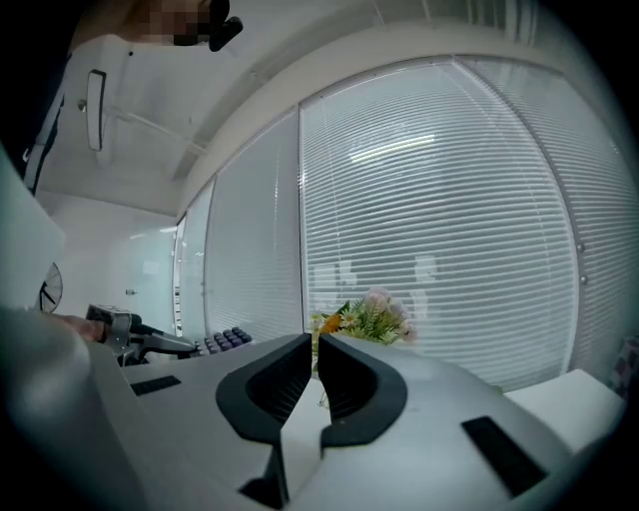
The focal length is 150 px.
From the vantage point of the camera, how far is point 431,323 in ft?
1.189

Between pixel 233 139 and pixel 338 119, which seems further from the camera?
pixel 233 139

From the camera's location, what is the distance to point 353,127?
54.0 centimetres

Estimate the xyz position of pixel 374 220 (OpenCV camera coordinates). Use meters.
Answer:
(0.186, -0.121, 0.479)

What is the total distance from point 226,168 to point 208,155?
0.945 meters

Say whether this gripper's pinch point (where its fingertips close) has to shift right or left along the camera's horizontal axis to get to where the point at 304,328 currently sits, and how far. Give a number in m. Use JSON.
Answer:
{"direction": "left", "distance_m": 0.056}

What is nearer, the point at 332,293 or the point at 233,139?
the point at 332,293

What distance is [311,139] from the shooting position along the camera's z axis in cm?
65.8

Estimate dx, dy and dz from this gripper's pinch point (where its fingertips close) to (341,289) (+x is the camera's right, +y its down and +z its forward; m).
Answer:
(0.087, 0.066, 0.413)

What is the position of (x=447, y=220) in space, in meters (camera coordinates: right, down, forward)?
(0.381, -0.108, 0.360)

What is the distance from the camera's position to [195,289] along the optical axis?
123.1cm

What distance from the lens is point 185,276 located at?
1.459 metres

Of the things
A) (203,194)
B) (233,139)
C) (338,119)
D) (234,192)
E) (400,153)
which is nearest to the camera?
(400,153)

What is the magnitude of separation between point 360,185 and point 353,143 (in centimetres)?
21.4

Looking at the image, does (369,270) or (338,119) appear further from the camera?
(338,119)

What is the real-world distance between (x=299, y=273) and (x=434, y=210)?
0.541 metres

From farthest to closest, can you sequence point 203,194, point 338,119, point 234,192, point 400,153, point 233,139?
point 203,194
point 233,139
point 234,192
point 338,119
point 400,153

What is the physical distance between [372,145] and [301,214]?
0.412 metres

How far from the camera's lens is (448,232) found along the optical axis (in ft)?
1.177

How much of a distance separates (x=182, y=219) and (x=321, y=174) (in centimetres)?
241.0

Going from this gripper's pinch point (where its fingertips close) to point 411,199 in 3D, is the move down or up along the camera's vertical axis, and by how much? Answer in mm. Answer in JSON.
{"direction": "up", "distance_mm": 236}

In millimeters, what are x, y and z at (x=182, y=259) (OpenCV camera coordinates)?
(-1804, 49, 1577)

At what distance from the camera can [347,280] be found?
51.1 centimetres

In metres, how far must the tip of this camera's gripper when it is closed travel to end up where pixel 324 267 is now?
0.455

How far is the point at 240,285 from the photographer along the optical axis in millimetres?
822

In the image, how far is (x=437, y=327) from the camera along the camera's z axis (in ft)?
1.152

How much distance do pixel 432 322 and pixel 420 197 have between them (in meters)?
0.387
